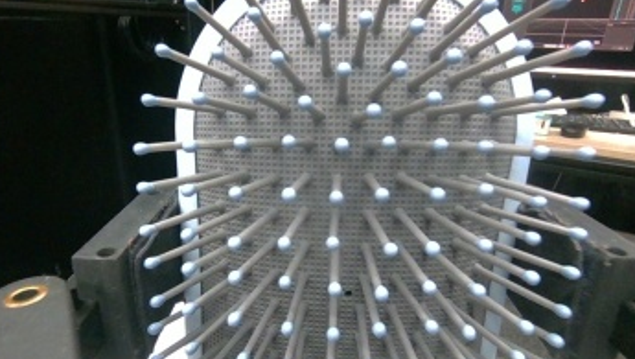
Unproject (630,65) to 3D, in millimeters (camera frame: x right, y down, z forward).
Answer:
(930, -339, 1220)

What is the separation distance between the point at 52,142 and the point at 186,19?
0.564 m

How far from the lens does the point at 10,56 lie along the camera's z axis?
93.7 centimetres

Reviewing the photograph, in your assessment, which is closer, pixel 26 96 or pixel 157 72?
pixel 26 96

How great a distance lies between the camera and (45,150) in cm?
104.0

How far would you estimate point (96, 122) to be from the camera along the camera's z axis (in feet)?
3.838

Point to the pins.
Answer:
[335,194]

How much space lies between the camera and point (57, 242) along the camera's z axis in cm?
110.4

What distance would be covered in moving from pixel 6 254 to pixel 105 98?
50.4cm

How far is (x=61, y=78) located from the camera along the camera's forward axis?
105.5 cm

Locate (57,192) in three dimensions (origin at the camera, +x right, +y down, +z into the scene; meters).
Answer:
(-0.722, 0.036, 1.087)

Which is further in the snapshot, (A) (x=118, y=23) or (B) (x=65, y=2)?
(A) (x=118, y=23)

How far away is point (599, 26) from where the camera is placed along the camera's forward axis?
4.009 feet

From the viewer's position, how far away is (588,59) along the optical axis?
1256mm

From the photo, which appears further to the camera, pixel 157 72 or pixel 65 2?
pixel 157 72

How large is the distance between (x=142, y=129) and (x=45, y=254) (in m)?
0.479

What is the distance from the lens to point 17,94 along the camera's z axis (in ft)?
3.158

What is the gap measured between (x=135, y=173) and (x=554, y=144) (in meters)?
1.231
